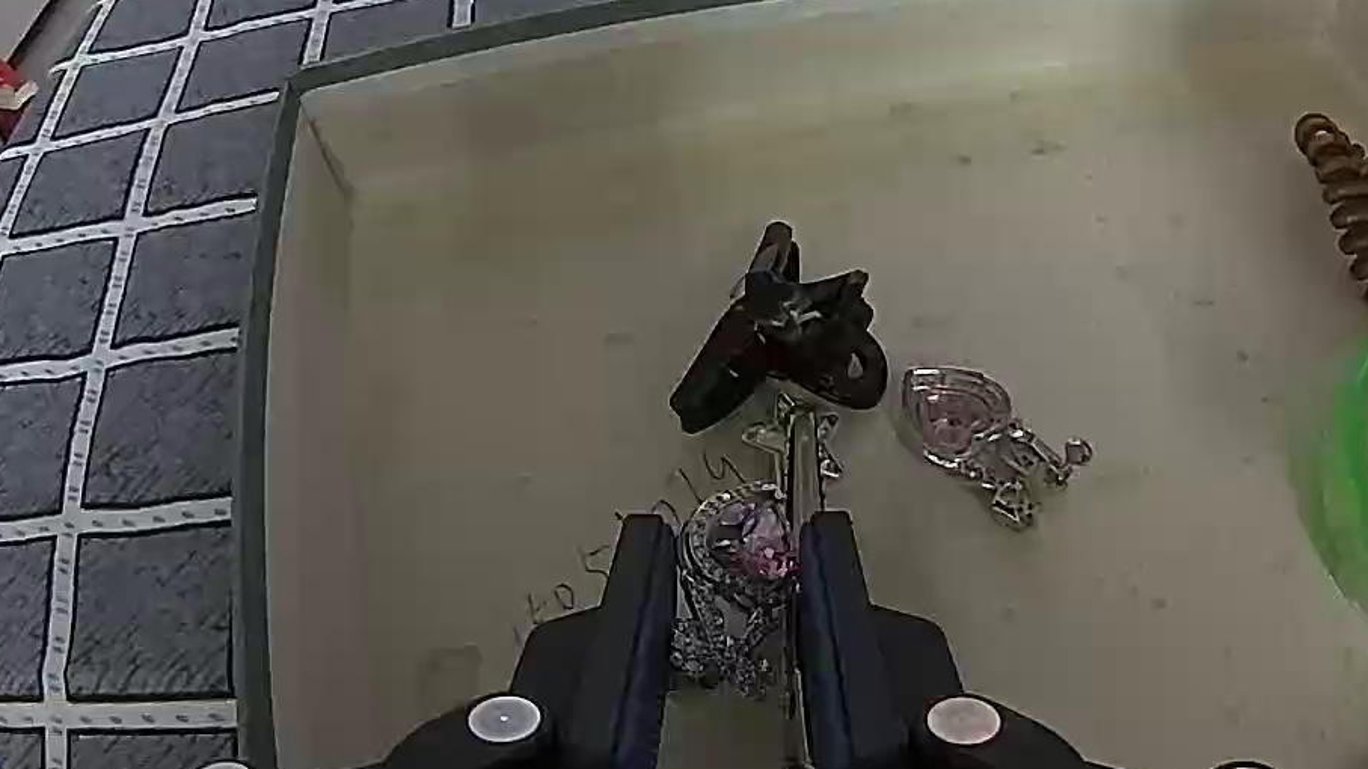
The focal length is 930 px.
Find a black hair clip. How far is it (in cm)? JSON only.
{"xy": [792, 329], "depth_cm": 15.0}
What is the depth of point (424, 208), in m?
0.189
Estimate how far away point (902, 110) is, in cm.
20.7
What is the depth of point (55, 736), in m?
0.119
